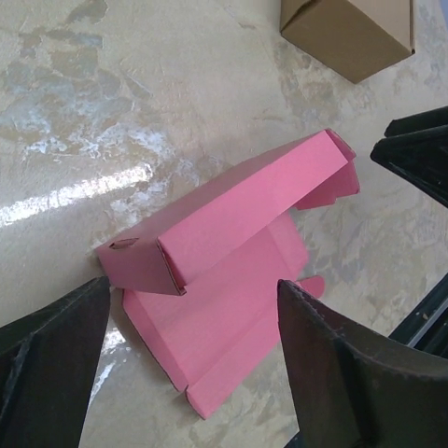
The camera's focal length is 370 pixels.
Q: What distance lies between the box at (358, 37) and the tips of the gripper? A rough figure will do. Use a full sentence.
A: From the end effector fingertips to the box at (358, 37) it is 29cm.
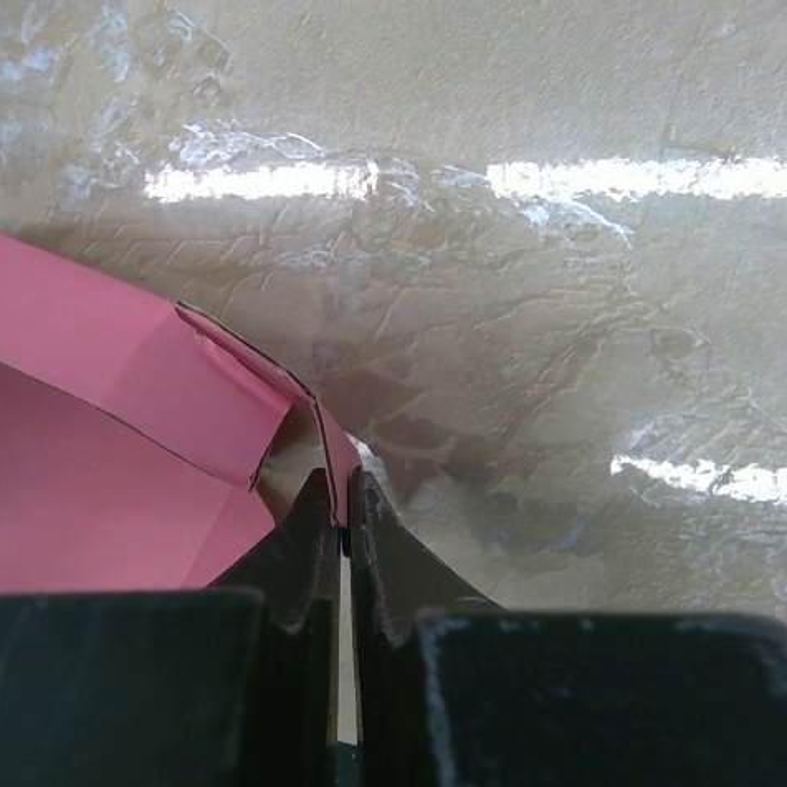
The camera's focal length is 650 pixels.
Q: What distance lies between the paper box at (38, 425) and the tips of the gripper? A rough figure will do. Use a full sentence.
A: From the end effector fingertips to the paper box at (38, 425) it is 10cm.
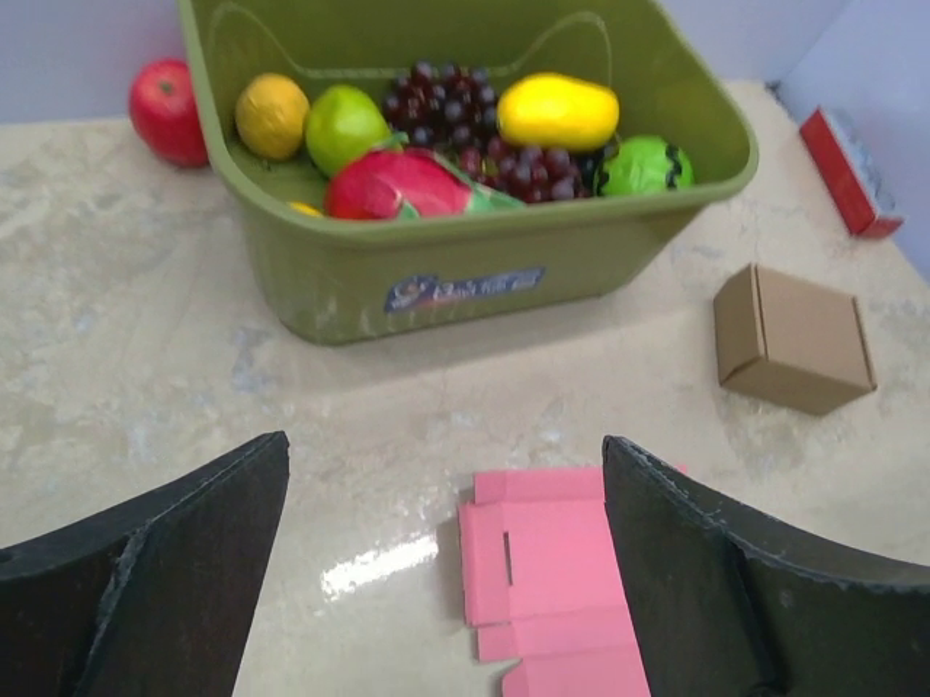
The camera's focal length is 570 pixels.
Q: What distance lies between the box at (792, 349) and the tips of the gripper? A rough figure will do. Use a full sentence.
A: From the end effector fingertips to the box at (792, 349) it is 43cm.
